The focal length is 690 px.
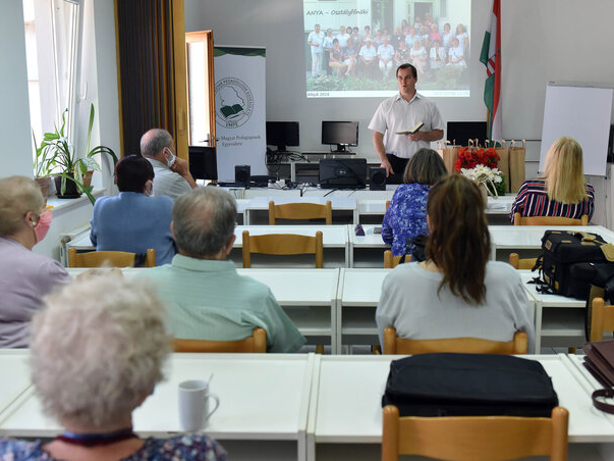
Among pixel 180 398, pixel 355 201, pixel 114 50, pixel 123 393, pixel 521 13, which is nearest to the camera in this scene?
pixel 123 393

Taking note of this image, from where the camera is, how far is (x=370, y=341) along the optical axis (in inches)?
130

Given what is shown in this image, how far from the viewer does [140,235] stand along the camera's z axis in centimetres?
385

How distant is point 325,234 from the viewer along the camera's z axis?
171 inches

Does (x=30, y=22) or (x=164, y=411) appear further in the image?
(x=30, y=22)

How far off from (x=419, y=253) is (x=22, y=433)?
1.84 metres

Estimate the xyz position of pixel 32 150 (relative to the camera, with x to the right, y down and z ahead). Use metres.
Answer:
(-1.88, -0.55, 4.75)

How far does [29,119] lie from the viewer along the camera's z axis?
4661 mm

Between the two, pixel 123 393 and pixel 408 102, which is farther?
pixel 408 102

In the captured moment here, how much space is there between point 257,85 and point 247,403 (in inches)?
289

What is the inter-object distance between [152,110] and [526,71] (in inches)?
207

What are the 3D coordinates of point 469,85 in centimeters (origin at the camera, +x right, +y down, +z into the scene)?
(219, -195, 936)

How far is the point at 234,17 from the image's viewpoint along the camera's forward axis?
30.9 feet

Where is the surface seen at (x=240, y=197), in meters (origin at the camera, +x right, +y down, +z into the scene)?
(-0.59, -0.29, 6.15)

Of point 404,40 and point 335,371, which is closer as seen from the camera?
point 335,371

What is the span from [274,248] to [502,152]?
9.92 feet

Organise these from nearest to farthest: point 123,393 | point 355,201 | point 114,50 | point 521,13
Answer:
point 123,393, point 355,201, point 114,50, point 521,13

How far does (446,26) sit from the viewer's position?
9214 mm

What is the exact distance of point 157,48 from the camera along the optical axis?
660 cm

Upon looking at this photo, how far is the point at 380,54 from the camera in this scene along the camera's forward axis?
367 inches

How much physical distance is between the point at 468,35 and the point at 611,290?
7071mm

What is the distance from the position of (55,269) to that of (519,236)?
9.06 ft

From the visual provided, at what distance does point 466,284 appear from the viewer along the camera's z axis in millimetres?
2220
